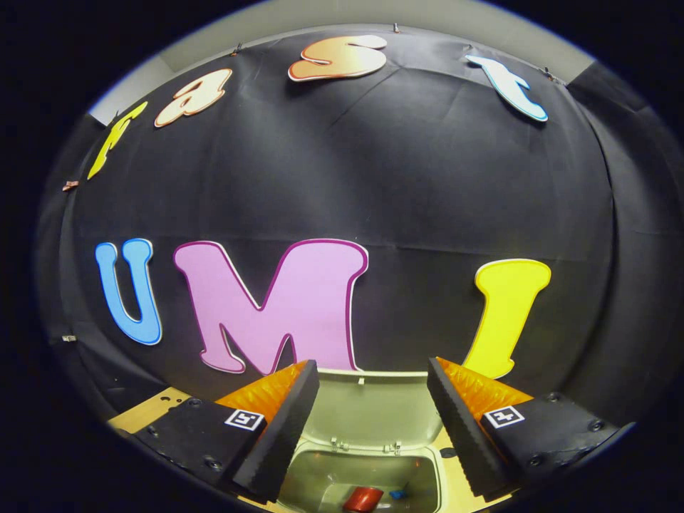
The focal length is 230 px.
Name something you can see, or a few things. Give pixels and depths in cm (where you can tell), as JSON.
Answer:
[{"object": "raised lid", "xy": [370, 413], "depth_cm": 18.7}, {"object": "red can", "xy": [363, 499]}]

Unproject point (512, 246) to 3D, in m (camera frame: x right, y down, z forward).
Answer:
(0.268, -0.020, 0.290)

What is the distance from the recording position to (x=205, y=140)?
32.3 cm

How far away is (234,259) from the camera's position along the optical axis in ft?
1.123

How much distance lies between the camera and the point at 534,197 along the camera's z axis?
0.899ft

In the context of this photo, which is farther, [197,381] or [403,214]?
[197,381]

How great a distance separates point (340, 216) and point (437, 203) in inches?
5.52

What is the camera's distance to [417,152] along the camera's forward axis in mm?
293

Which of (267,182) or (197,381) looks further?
(197,381)

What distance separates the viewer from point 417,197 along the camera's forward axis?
302 millimetres

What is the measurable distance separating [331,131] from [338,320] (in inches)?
12.99

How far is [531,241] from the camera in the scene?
0.284m

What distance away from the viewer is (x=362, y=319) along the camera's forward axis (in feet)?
1.109

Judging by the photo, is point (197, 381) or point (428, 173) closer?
point (428, 173)

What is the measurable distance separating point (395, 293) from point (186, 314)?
1.328ft

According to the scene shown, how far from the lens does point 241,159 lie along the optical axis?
12.71 inches

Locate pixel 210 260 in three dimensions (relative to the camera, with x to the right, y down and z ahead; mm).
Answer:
(-224, 6, 344)

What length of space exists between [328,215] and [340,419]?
297 millimetres
